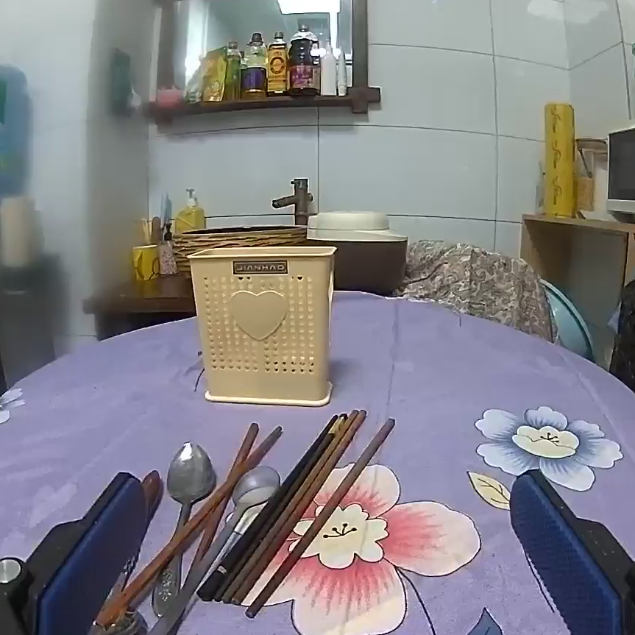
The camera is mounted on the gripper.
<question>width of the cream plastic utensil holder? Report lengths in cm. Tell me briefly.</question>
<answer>About 13.1 centimeters across.</answer>
